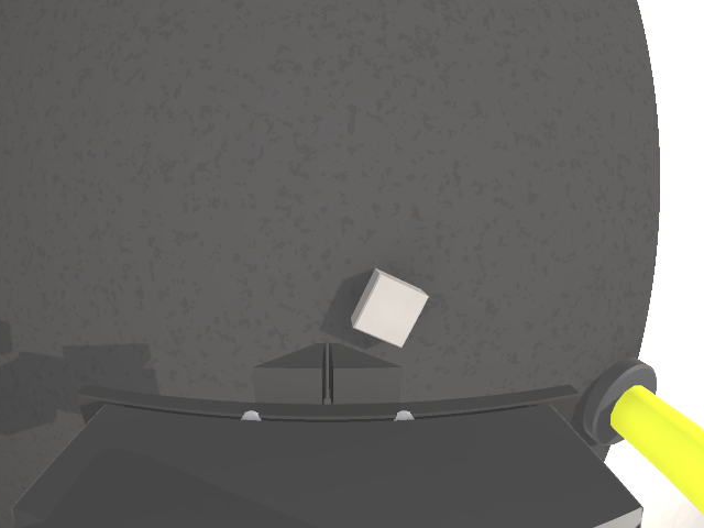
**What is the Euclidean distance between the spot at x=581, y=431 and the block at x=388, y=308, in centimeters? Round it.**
Best guess: 25 cm.

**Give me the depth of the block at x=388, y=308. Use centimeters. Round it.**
Around 23 cm.

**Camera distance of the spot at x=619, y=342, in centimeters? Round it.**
28 cm or so.

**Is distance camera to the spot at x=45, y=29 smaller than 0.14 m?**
No

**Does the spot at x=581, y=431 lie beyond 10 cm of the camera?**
Yes

